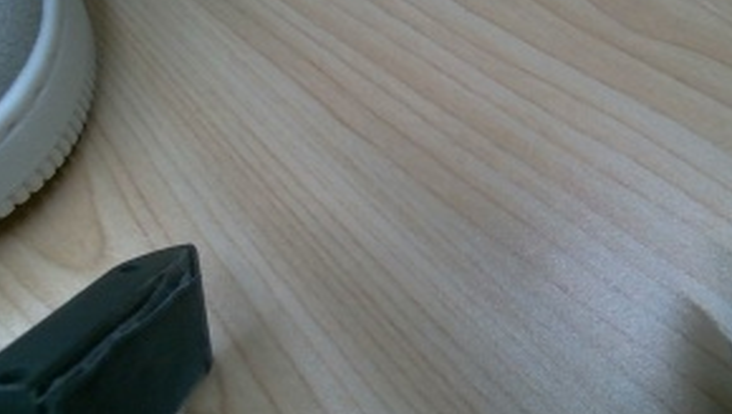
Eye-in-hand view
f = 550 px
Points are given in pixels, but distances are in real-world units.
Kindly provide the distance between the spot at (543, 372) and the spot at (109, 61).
4.7in

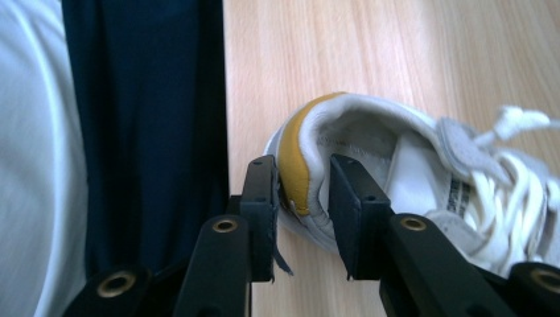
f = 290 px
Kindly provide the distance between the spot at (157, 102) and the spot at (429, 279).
8.4in

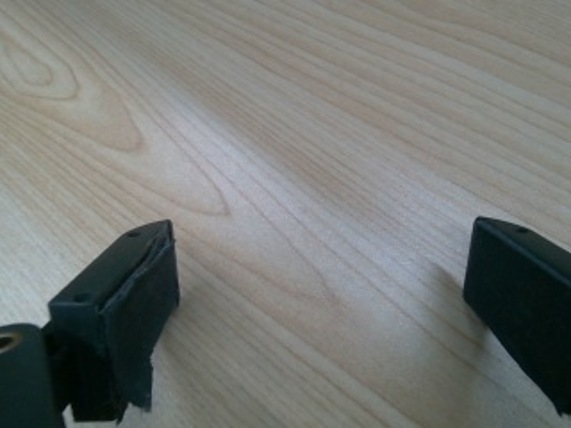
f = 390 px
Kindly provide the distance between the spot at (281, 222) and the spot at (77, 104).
3.5in

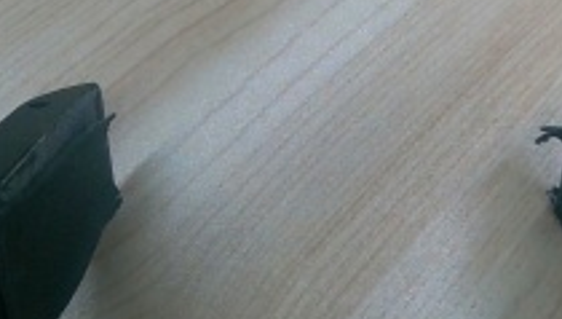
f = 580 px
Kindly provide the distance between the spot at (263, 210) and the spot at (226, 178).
0.4in

